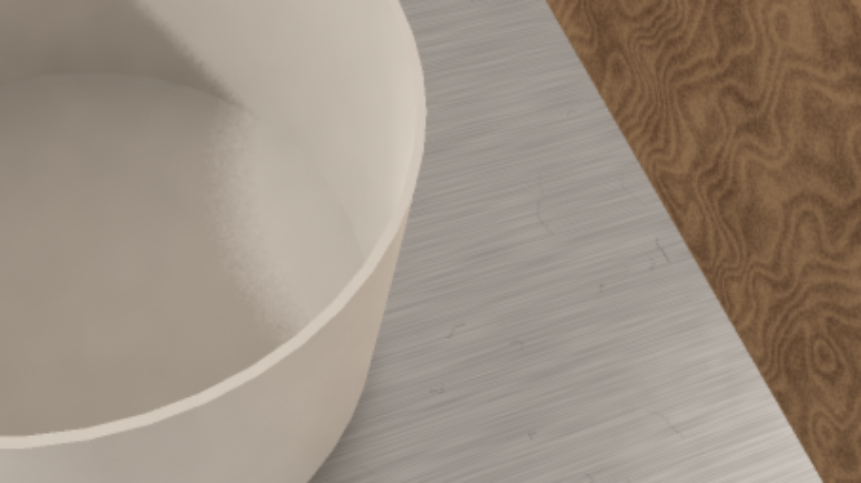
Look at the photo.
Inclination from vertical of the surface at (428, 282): 90°
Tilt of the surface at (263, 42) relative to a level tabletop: 89°
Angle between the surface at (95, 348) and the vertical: 90°
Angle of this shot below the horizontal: 57°
